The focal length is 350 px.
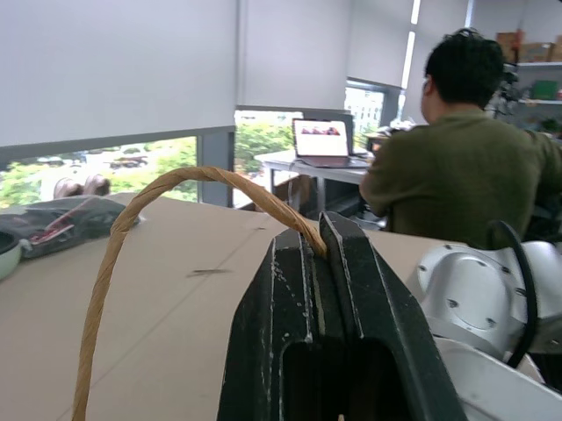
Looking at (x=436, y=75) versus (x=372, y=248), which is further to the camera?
(x=436, y=75)

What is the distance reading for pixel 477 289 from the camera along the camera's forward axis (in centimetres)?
20.5

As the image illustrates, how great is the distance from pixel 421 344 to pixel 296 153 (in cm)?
157.0

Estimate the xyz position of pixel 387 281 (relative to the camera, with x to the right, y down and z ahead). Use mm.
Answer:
(20, 13, 66)

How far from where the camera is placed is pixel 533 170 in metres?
0.856

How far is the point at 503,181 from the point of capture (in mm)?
848

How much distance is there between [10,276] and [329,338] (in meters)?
0.521

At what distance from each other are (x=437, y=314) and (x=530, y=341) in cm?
5.1

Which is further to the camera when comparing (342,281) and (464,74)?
(464,74)

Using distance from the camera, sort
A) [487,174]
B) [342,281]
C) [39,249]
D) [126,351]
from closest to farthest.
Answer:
1. [342,281]
2. [126,351]
3. [39,249]
4. [487,174]

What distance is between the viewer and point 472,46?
33.27 inches

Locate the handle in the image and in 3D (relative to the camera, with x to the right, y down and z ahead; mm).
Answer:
(118, 230), at (-36, 4, 76)

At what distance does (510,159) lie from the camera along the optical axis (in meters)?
0.842

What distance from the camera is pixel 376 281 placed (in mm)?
66

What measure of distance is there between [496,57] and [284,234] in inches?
39.93

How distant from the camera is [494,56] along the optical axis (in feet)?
2.791

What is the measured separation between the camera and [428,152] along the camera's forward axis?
2.835ft

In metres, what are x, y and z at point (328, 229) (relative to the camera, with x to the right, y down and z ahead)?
(0.011, 0.004, 0.081)
